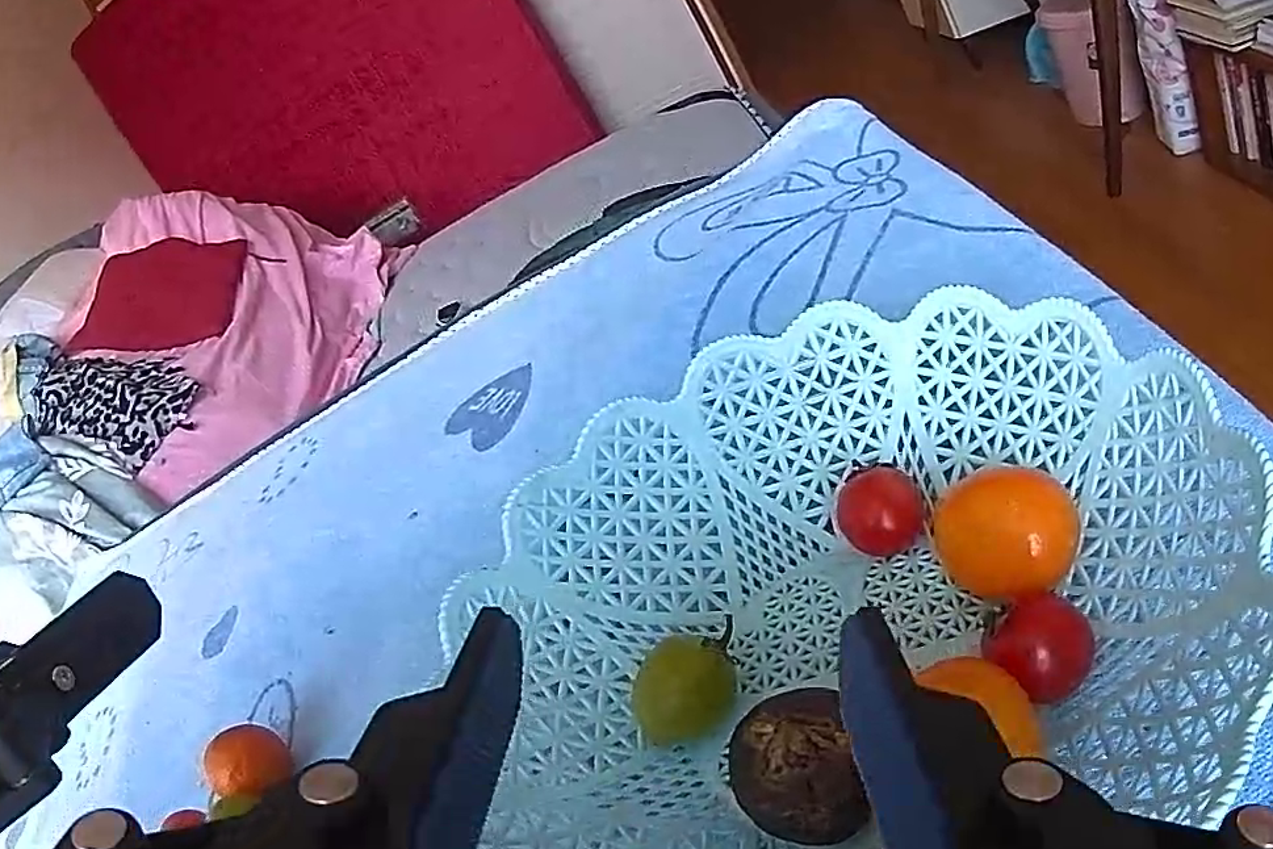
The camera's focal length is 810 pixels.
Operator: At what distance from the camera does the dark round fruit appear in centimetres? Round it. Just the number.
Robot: 17
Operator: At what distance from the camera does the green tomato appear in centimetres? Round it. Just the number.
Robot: 21
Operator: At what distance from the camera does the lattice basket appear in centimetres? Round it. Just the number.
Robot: 18
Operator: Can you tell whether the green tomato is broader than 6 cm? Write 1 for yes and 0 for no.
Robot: 0
